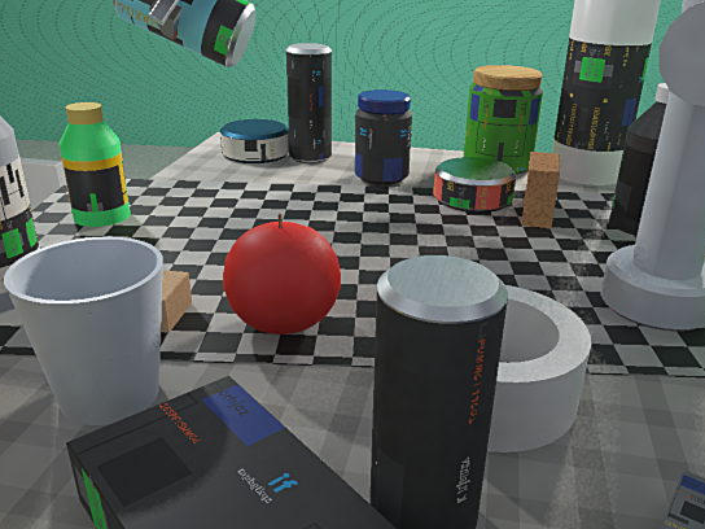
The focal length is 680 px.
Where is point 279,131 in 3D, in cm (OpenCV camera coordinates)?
(-8.9, -16.1, 83.2)

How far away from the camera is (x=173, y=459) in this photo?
0.314 m

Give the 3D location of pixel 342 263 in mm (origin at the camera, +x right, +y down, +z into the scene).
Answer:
(-8, 0, 584)

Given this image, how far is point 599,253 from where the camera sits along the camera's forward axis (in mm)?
610

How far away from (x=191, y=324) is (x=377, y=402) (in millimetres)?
240

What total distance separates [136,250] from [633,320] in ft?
1.161

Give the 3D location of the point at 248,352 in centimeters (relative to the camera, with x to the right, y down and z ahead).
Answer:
(-7.1, 6.0, 46.1)

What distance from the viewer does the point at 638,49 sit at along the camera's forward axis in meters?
0.717

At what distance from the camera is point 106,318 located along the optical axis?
356mm

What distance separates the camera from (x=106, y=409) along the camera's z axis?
0.388 metres

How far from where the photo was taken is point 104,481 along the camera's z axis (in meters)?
0.301

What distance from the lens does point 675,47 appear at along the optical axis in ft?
1.389

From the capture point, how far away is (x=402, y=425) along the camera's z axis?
27.9cm

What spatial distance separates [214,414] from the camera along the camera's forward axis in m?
0.343

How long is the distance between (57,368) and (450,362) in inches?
9.00
